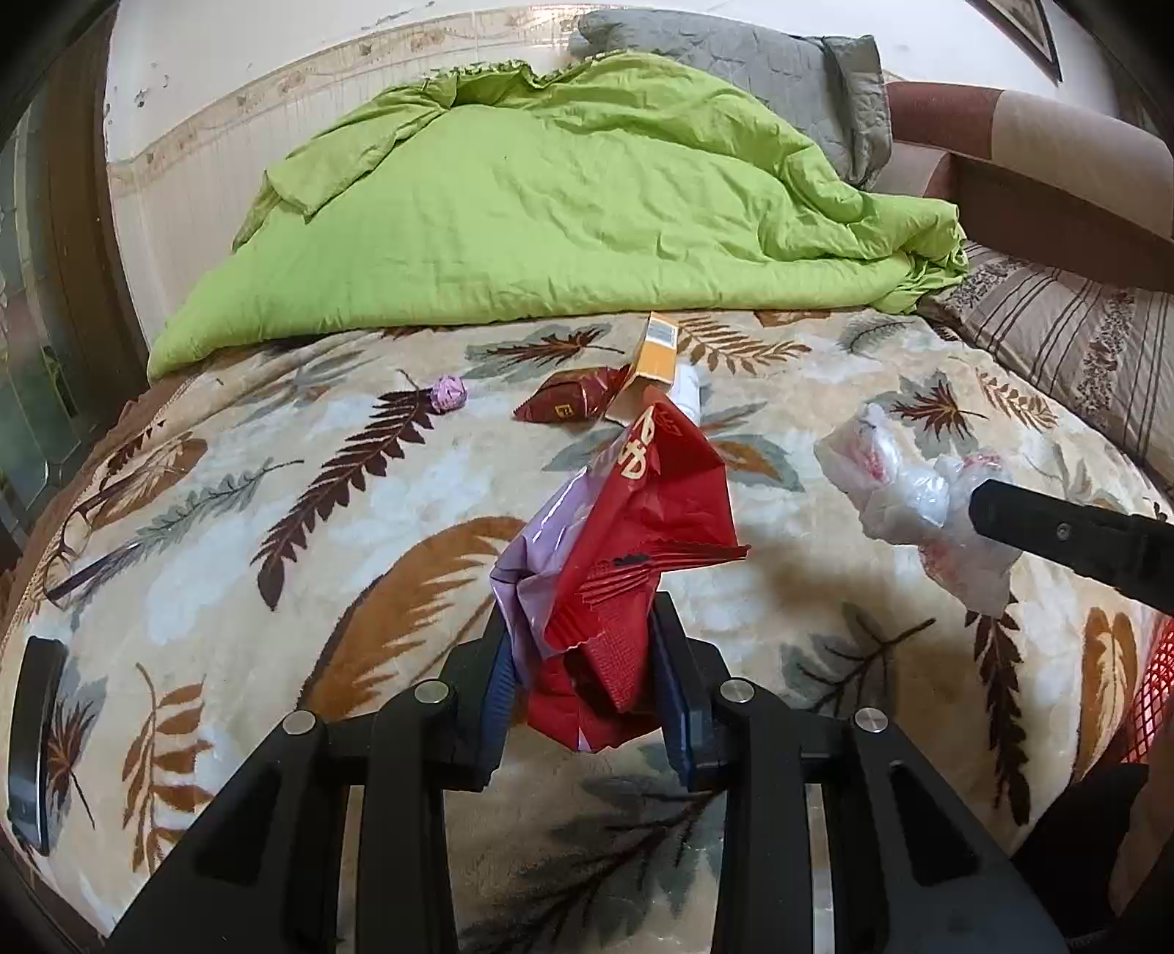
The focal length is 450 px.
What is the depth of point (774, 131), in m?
0.508
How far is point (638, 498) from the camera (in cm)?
10.0
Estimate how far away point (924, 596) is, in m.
0.169
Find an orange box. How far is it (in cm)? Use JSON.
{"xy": [654, 365], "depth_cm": 27.8}
